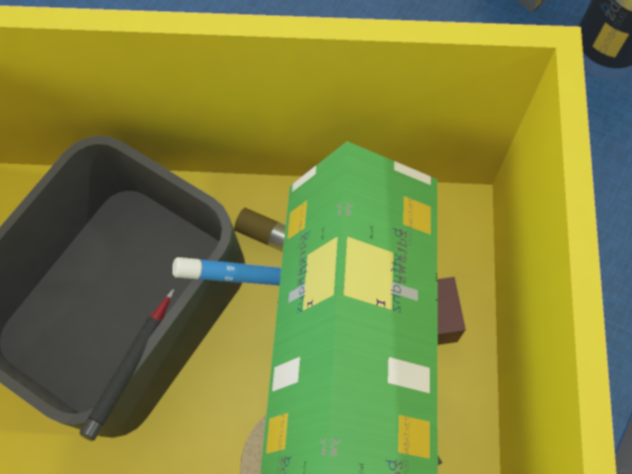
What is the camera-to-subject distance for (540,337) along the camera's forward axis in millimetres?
378

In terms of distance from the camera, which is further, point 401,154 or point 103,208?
point 103,208

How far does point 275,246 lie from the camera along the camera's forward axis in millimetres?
505

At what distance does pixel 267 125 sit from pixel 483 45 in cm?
15.2

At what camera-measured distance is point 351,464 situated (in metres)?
0.345

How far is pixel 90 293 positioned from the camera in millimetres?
507

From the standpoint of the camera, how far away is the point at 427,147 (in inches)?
19.03

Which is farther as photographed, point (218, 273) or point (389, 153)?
point (389, 153)

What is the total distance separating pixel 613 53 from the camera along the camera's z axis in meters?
0.533

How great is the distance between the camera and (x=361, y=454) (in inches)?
13.77

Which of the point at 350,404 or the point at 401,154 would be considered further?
the point at 401,154

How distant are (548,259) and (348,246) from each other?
10.3 centimetres

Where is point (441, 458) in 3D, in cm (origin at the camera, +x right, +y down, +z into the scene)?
(8.0, 14.0, 46.4)

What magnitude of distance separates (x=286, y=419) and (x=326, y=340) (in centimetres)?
4.8

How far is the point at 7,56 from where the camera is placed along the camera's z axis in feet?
1.359

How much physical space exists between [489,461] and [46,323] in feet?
1.003

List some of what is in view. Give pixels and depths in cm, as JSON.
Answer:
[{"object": "bin", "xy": [92, 284], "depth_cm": 50.9}, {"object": "pen", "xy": [122, 374], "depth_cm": 40.8}]

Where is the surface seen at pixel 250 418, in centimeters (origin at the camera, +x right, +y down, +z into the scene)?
(-4.3, 11.7, 47.7)
